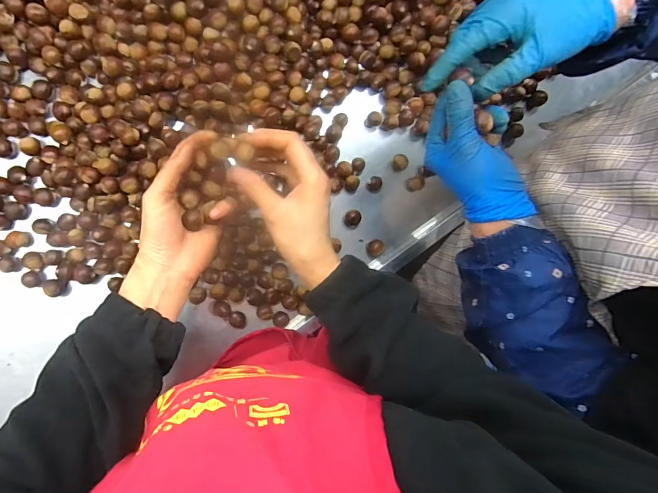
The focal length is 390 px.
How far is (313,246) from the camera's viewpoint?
0.356 m

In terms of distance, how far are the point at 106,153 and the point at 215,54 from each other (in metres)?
0.186

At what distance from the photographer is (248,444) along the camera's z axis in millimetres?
213

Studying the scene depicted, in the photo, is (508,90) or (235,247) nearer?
(235,247)

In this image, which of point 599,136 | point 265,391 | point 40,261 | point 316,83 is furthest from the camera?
point 316,83

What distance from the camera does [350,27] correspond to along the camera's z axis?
0.526m

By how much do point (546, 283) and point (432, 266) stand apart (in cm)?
26.8

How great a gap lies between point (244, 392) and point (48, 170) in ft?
1.276

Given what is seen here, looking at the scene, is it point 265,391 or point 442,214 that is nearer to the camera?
point 265,391

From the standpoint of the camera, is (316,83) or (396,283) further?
(316,83)

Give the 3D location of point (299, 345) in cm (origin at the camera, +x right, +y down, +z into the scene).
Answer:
(-3.8, 12.4, 48.2)

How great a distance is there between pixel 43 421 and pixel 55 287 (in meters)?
0.229

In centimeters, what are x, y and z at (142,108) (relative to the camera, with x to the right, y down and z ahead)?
(-22.9, -16.9, 45.6)

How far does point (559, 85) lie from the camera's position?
2.105 ft

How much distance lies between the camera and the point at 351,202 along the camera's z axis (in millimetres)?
570

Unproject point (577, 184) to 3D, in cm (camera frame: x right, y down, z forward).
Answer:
(24.3, -6.1, 40.2)

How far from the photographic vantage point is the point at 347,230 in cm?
56.8

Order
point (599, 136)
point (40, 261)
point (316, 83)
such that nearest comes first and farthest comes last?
1. point (599, 136)
2. point (40, 261)
3. point (316, 83)

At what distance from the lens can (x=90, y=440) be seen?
29.4 cm

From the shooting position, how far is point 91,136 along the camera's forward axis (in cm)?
45.0

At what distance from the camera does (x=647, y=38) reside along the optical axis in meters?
0.372

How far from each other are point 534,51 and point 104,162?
18.71 inches

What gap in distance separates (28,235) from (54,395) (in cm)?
26.7
